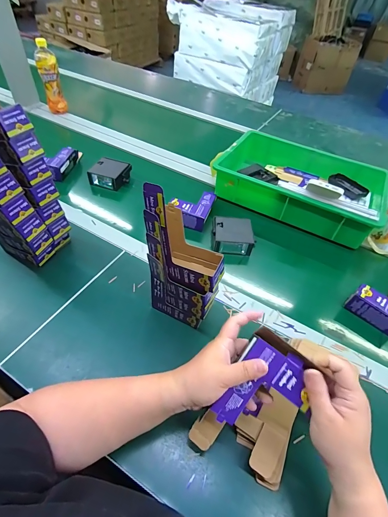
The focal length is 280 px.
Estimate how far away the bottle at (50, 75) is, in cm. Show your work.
Edges: (40, 37), (58, 114)
Real span ≈ 27.8 cm
Apparent span = √((58 − 40)² + (114 − 37)²) = 79 px
Depth = focal length × real span ÷ apparent span = 280 × 27.8 ÷ 79 = 98.5 cm
